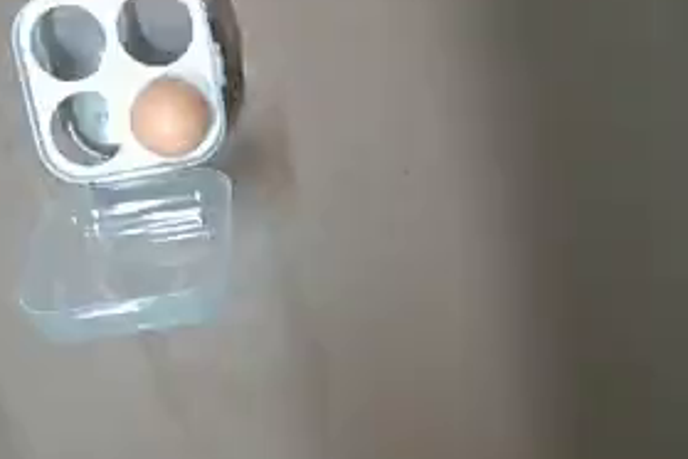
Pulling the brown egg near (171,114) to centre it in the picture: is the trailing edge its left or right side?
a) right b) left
b

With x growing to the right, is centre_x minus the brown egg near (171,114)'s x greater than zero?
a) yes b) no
a

